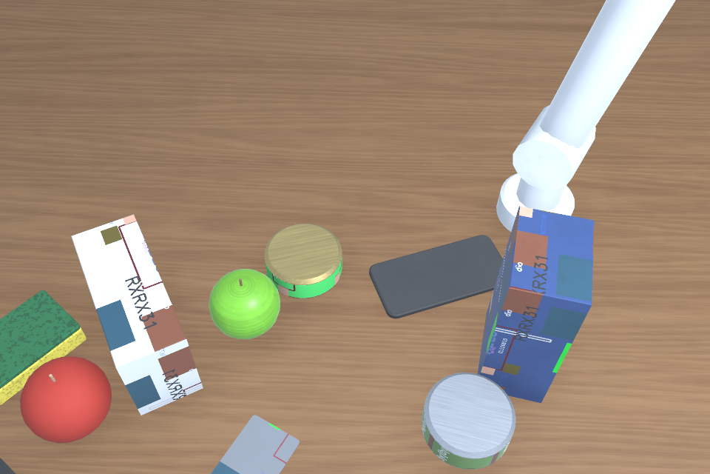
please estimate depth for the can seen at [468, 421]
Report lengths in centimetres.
62.5
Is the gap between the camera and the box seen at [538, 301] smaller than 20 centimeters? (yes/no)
No
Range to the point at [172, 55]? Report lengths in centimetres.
102.0
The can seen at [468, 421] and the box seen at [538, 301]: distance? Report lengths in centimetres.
14.4
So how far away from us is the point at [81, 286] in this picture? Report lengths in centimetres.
75.4
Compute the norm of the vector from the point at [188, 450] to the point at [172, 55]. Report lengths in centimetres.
61.7
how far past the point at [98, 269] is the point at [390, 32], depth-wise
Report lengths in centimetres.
41.6
